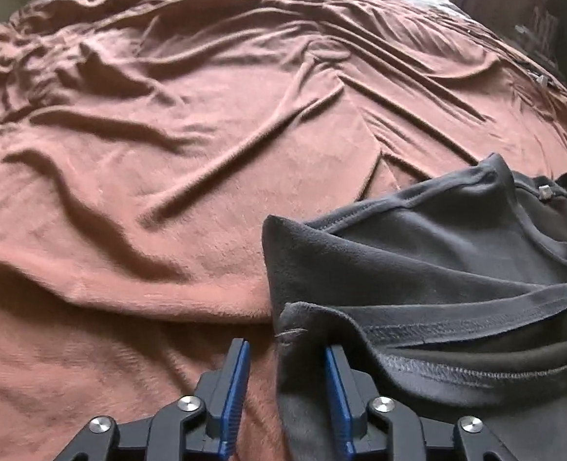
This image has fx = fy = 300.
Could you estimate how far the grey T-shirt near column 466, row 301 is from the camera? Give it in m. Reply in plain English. Looking through the camera, the grey T-shirt near column 466, row 301 is about 0.144 m away.
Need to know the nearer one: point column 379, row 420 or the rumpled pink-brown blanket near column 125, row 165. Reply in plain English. Checking point column 379, row 420 against the rumpled pink-brown blanket near column 125, row 165, the one with less depth is point column 379, row 420.
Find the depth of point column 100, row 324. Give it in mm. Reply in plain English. Seen from the camera, point column 100, row 324 lies at a depth of 127 mm.
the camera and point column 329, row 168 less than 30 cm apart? Yep.
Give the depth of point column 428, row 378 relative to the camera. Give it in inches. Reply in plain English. Measured from the camera, point column 428, row 378 is 4.3 in away.
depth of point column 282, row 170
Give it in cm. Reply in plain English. Point column 282, row 170 lies at roughly 20.0 cm from the camera.
